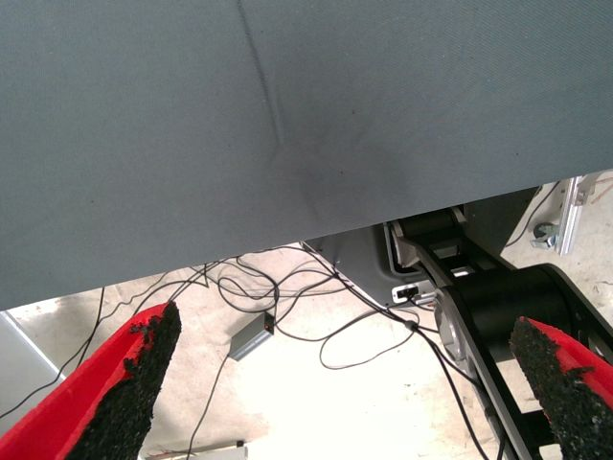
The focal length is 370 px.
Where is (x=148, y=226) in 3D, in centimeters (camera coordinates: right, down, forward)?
(-10.7, -0.5, 24.2)

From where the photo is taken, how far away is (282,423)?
5.639 ft

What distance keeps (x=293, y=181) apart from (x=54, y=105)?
13.8 centimetres

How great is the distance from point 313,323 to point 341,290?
0.18 metres

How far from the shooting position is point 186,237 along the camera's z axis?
0.25 meters

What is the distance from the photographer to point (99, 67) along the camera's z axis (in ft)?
0.63

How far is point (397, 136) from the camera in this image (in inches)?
8.83

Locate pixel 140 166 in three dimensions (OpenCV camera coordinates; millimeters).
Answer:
(-103, -40, 221)

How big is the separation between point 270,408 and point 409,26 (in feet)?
5.68

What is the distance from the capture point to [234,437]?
5.756ft

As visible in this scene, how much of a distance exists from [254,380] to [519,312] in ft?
4.21

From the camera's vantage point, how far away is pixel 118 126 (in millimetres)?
208

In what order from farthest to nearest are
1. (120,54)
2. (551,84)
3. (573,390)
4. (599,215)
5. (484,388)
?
(599,215) > (484,388) > (551,84) > (120,54) > (573,390)

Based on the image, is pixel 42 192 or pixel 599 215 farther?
pixel 599 215

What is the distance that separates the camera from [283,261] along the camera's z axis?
4.128 feet

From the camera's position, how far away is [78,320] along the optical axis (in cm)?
131.1

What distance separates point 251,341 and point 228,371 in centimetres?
28.0

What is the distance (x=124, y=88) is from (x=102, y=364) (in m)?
0.17

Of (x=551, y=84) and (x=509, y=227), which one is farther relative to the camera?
(x=509, y=227)

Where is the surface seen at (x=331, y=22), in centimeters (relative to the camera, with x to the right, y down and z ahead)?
(1.0, -10.9, 19.0)

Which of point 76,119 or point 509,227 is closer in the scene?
point 76,119

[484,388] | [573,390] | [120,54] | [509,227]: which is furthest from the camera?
[509,227]

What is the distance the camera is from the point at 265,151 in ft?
0.73
